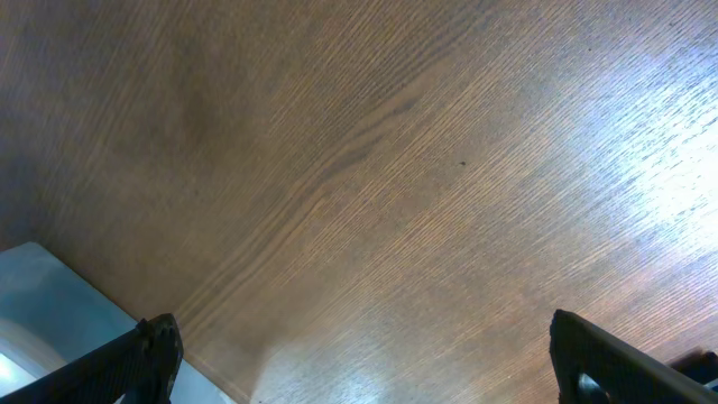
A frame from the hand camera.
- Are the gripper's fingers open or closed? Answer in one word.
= Open
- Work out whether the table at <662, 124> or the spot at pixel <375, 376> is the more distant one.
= spot at pixel <375, 376>
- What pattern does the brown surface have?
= It has a streaky wood grain pattern.
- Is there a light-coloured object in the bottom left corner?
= Yes, a pale bluish-white object is partly visible there.
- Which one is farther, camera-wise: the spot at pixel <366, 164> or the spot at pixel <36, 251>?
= spot at pixel <36, 251>
